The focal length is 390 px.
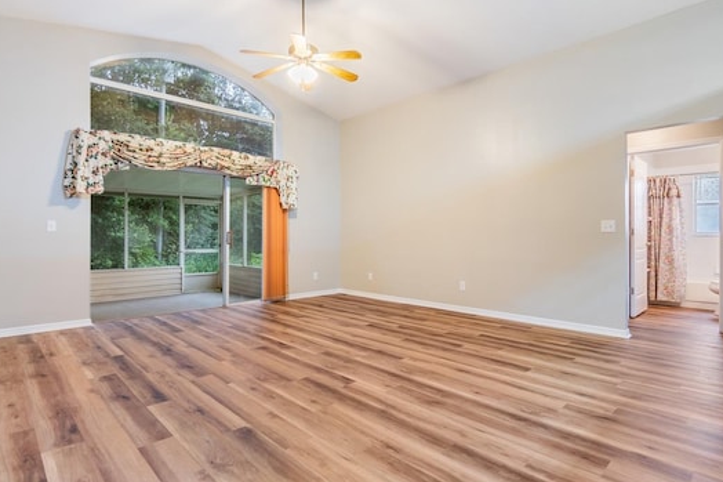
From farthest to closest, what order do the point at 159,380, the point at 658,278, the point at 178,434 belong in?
the point at 658,278
the point at 159,380
the point at 178,434

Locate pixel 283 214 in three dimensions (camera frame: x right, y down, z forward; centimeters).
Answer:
(-131, -43, 628)

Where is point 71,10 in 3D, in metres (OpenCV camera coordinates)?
(-3.16, -2.49, 4.00)

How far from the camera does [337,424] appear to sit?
2123mm

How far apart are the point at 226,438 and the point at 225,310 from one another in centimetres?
375

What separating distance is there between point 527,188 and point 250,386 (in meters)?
3.94

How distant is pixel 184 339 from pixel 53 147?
266 cm

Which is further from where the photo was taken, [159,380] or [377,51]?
[377,51]

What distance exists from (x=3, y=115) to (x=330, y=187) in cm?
454

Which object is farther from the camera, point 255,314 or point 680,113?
point 255,314

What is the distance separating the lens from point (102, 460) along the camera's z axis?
1.69 meters

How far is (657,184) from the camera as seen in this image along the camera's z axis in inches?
255

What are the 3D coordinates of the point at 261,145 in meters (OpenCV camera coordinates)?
(-1.67, -1.56, 6.29)

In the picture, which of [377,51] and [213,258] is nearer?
[377,51]

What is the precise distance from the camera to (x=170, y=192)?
26.0 feet

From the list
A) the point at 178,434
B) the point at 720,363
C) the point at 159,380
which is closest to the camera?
the point at 178,434

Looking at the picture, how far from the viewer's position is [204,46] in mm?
5387

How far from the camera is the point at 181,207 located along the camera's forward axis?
810cm

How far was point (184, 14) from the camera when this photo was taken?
444 cm

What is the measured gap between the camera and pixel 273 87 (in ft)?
20.4

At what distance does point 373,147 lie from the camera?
6.59m

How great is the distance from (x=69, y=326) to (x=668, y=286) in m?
8.23

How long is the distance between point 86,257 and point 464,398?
4367mm
